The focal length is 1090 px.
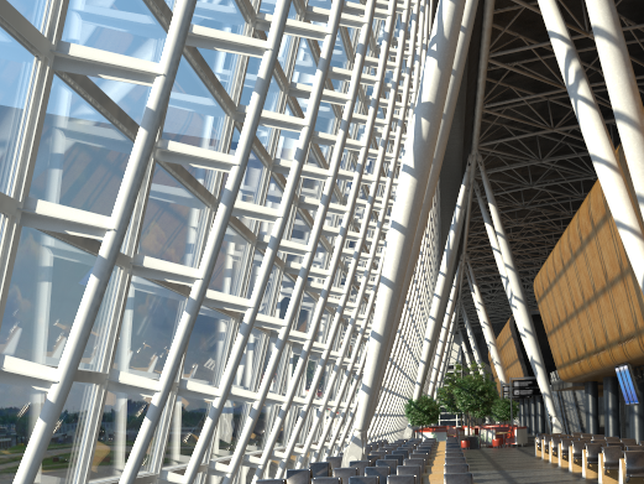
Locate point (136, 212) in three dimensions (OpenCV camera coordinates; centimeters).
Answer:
(-175, -26, 1064)

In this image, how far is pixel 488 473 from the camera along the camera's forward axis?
30455 mm

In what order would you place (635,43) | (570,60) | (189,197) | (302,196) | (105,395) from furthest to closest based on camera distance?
(635,43) > (570,60) > (302,196) > (189,197) > (105,395)

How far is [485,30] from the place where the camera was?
37.9 m

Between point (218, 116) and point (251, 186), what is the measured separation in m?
2.48

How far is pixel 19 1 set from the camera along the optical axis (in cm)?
759

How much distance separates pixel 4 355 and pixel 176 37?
252cm

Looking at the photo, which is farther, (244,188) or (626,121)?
(626,121)

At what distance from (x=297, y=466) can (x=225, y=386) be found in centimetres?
1093

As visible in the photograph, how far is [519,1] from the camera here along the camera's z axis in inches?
1436

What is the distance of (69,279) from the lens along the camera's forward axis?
9261 mm

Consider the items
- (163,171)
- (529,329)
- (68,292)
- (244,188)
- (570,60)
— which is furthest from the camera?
(529,329)

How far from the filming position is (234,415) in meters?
17.2

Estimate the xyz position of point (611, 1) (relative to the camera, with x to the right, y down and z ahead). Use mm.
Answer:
(5604, -4579, 21815)

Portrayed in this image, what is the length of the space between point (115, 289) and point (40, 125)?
2.73 meters

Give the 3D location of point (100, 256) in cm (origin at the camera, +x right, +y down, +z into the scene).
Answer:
(-153, 11, 776)

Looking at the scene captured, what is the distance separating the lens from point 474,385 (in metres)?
54.5

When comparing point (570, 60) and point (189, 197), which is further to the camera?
point (570, 60)

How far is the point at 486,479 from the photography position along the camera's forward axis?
27546 mm

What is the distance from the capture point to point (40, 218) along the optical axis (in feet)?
26.0

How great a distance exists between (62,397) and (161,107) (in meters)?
2.13

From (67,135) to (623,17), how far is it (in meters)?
39.0

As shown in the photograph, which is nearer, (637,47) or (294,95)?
(294,95)
